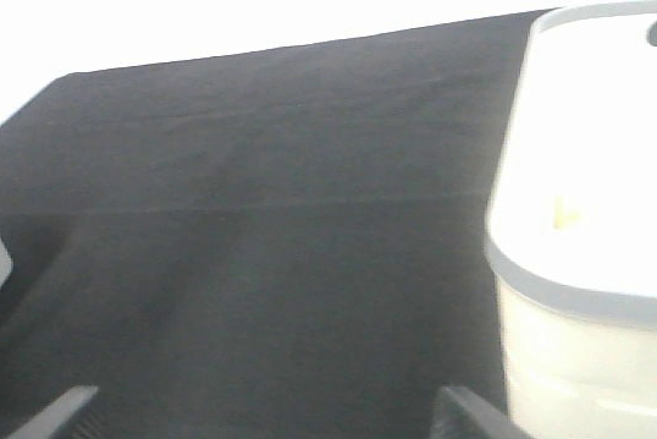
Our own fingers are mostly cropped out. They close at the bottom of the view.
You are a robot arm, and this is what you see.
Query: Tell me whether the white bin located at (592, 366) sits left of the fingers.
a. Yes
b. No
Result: b
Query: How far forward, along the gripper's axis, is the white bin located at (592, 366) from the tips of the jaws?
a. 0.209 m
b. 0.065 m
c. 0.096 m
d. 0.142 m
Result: d
